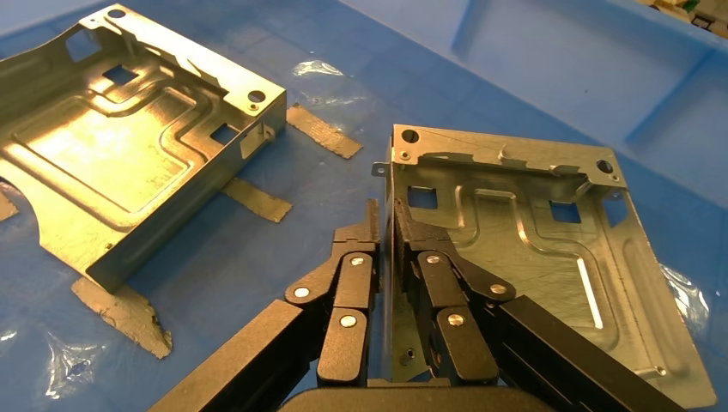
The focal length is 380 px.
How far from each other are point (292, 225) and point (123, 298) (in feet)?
0.306

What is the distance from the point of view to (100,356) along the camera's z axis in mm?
170

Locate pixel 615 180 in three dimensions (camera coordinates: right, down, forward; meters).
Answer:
(0.140, -0.016, 0.208)

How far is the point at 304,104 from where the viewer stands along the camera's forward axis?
0.930ft

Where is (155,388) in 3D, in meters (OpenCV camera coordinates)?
(-0.094, 0.080, 0.165)

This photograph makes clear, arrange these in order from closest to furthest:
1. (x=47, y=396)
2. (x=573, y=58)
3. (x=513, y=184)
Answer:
1. (x=47, y=396)
2. (x=513, y=184)
3. (x=573, y=58)

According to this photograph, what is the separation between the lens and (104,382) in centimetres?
16.4

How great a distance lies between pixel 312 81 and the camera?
30.0 cm

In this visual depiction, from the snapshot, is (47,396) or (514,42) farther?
(514,42)

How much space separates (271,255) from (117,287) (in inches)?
3.04

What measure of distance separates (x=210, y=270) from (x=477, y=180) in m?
0.156

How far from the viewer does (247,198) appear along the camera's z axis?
229 mm

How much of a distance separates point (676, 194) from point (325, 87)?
0.285 m

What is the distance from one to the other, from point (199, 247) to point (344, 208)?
0.087m

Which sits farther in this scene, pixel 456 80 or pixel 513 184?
pixel 456 80

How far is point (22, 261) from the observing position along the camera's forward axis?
189 millimetres

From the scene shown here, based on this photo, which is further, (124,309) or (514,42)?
(514,42)

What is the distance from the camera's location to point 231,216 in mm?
221

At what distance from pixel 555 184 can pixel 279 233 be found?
0.537 ft

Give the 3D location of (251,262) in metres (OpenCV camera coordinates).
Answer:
(-0.064, 0.029, 0.207)

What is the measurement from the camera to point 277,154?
253 mm

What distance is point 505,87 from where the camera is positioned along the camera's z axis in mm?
331

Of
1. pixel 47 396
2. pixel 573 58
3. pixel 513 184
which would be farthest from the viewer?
pixel 573 58
